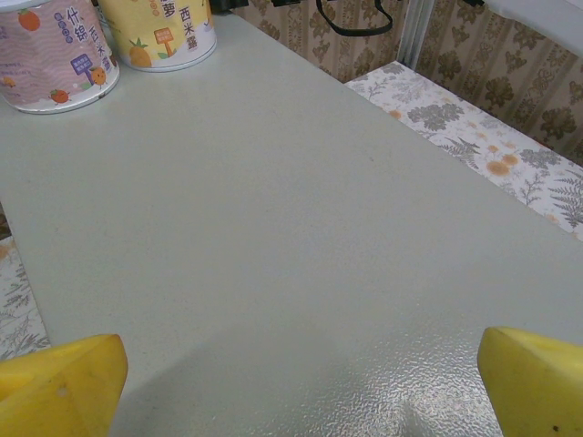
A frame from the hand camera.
Prompt: In 'from the camera, the pink can at pixel x=55, y=55 is on the ___ of the yellow can at pixel x=164, y=32', which option is incorrect, left or right?
Response: Right

Prompt: Which way, right or left, should you tell someone standing behind the camera and facing the same way to turn so the pink can at pixel x=55, y=55 is straight ahead?
Response: Left

